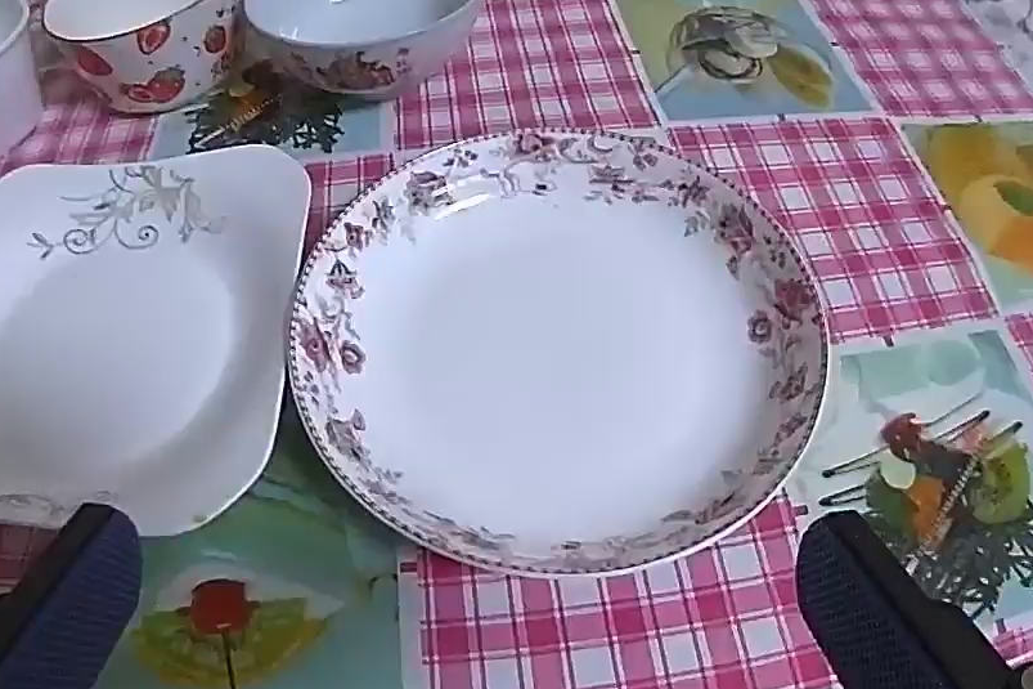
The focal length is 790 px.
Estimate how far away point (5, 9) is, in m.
0.378
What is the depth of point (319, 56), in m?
0.319
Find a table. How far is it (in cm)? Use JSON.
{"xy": [576, 660], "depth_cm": 20.7}
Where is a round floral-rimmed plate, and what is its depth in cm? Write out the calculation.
Pixel: (558, 357)
Edges: (288, 353), (827, 353)
Size in the image = 827 - 288 = 539 px
Real size ~ 17.7 cm
Depth = focal length * real size / size in the image = 790 * 17.7 / 539 = 25.9 cm
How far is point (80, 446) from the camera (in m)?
0.256
